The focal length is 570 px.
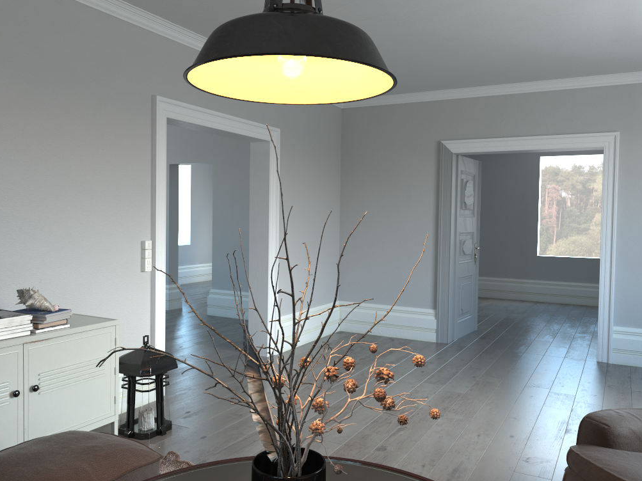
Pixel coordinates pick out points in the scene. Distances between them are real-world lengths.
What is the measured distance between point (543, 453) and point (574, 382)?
65.9 inches

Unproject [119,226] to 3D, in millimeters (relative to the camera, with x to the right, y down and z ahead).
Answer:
(-1361, -93, 3830)

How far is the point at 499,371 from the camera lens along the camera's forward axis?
5.06 meters

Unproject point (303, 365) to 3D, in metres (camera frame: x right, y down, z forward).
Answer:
(-0.04, 0.30, 1.36)

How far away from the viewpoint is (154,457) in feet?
7.36

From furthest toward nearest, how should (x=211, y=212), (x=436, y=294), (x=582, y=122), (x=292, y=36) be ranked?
(x=211, y=212), (x=436, y=294), (x=582, y=122), (x=292, y=36)

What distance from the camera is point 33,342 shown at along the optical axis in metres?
2.73

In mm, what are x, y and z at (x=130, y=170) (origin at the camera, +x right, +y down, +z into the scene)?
(-1308, -483, 3903)

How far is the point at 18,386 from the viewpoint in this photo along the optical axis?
8.76ft

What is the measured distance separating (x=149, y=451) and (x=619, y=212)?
4.84 metres

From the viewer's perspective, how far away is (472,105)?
601cm

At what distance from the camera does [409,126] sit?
6348 millimetres

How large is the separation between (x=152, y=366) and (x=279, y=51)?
2702 mm

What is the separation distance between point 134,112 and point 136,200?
2.00ft

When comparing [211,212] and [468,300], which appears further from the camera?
[211,212]

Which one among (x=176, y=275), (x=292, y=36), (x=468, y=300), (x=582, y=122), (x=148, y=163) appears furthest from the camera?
(x=176, y=275)

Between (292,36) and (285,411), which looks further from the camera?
(285,411)

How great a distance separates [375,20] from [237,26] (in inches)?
121

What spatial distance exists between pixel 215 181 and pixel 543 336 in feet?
15.0

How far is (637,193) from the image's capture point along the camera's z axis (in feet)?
17.4

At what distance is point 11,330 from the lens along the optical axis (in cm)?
267

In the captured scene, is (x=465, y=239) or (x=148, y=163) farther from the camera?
(x=465, y=239)

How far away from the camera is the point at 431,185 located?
624cm
